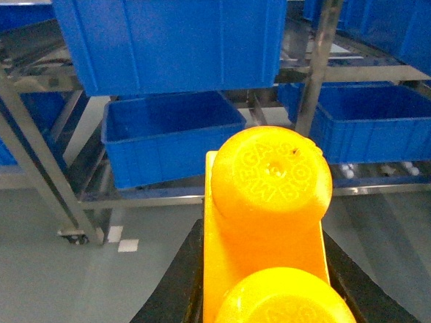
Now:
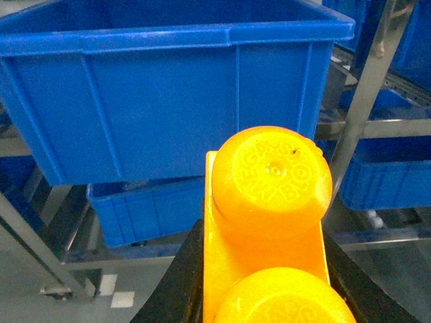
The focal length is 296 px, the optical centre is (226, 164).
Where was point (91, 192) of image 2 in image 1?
[106, 137]
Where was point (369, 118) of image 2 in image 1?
[328, 64]
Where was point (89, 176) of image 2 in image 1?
[117, 87]
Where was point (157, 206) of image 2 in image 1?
[160, 152]
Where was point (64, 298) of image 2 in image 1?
[77, 242]
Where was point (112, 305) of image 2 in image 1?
[119, 250]
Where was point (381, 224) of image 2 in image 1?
[352, 175]
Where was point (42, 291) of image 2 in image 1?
[59, 232]
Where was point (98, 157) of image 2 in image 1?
[124, 71]
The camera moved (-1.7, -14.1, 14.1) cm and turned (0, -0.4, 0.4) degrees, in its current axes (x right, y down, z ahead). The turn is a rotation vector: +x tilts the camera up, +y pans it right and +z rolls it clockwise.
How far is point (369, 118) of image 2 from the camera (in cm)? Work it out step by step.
Match in image 1: (328, 64)
Lens distortion: small
Corrected for the turn = (328, 64) rotated by (0, 0.4, -0.4) degrees = (330, 63)
Shift in y = 63 − 118 = -55 px
Pixels from centre = 63 − 164 = -101 px
Depth = (focal length × move down − pixels from centre × move ahead) ÷ shift = (296 × (-14.1) − (-101) × 14.1) ÷ (-55) = (-4173.6 − (-1424.1)) ÷ (-55) = -2749.5 ÷ (-55) = 50.0 cm
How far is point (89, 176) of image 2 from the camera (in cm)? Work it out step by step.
Match in image 1: (117, 87)
Lens distortion: small
Corrected for the turn = (117, 87) rotated by (0, 0.4, -0.4) degrees = (119, 88)
Shift in y = 88 − 176 = -88 px
Pixels from centre = 88 − 164 = -76 px
Depth = (focal length × move down − pixels from centre × move ahead) ÷ shift = (296 × (-14.1) − (-76) × 14.1) ÷ (-88) = (-4173.6 − (-1071.6)) ÷ (-88) = -3102 ÷ (-88) = 35.2 cm
